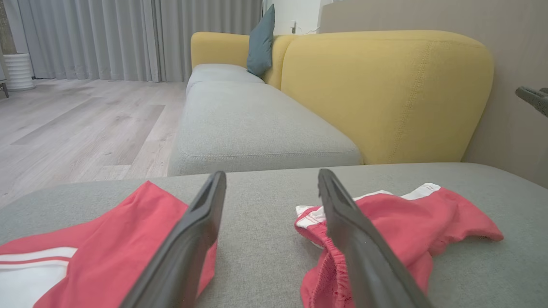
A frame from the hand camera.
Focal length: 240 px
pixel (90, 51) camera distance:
2.945 metres
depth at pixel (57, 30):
2.741 metres
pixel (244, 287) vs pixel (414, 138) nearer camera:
pixel (244, 287)
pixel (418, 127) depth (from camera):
0.645 metres
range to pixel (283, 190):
0.391 metres
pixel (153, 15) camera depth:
2.955 metres
